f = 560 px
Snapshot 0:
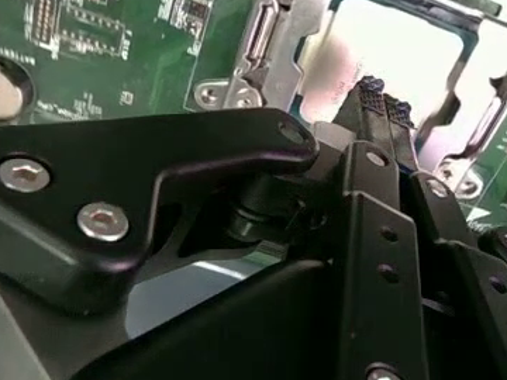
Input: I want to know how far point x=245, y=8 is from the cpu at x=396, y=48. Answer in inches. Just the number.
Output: 1.8
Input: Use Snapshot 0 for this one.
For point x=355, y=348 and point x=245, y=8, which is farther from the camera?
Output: point x=245, y=8
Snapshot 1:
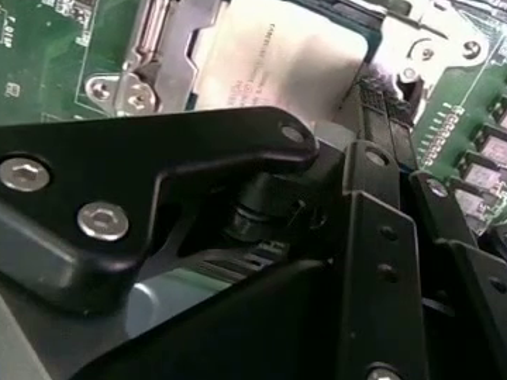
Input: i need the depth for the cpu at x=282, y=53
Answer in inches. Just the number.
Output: 5.9
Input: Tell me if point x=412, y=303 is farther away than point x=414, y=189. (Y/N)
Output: N
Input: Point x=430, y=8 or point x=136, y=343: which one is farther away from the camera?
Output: point x=430, y=8
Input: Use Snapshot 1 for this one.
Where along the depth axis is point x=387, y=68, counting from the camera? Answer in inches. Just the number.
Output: 5.8
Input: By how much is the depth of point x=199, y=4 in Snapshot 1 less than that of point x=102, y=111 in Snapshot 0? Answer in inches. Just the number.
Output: 1.9
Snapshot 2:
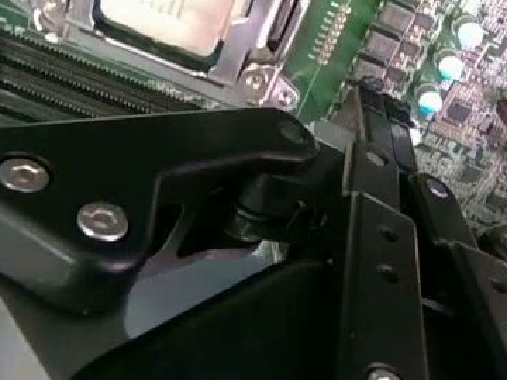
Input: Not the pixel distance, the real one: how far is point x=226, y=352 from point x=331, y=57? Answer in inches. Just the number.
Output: 5.4
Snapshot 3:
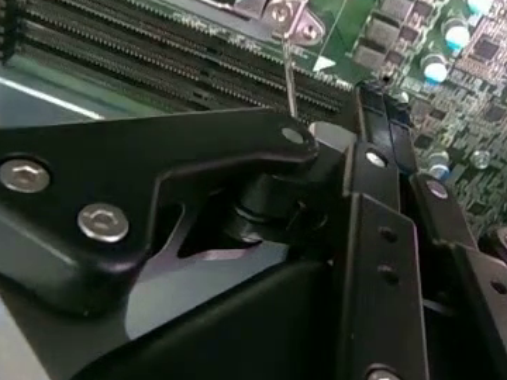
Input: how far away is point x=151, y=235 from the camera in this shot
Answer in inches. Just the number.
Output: 3.0
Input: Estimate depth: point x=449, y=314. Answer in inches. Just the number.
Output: 3.5
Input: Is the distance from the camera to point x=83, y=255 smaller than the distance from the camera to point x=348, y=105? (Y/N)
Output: Y
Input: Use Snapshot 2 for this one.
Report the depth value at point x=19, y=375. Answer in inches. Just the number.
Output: 2.9
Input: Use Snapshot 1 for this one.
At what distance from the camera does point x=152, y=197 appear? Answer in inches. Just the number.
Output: 3.2
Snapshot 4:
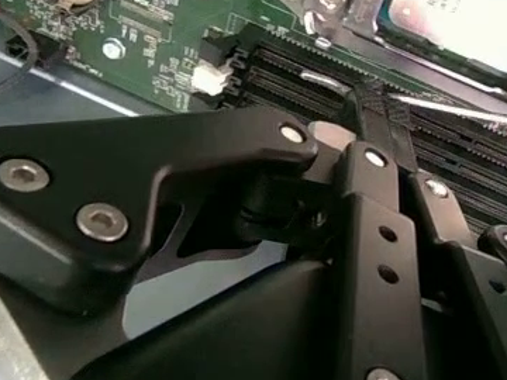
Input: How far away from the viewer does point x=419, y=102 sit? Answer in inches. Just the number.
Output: 6.2
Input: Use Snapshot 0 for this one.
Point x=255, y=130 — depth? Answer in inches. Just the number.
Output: 4.3
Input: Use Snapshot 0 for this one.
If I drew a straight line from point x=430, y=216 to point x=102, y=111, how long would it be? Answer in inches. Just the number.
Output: 4.9
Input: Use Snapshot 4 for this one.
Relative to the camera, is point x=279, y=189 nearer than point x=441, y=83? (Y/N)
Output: Y
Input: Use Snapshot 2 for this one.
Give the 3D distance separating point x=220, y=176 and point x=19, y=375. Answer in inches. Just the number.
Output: 1.6
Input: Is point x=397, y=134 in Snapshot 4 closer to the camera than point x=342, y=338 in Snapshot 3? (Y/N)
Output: N
